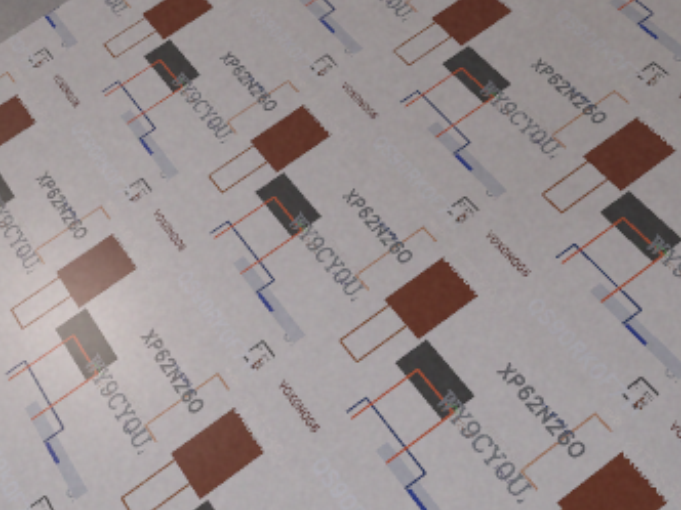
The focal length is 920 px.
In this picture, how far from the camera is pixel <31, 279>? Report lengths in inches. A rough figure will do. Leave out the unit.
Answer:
8
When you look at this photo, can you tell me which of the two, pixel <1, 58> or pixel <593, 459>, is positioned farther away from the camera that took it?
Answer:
pixel <1, 58>
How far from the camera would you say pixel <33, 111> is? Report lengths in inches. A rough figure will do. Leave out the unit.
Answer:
9
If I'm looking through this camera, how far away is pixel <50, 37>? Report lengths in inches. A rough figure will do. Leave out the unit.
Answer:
10
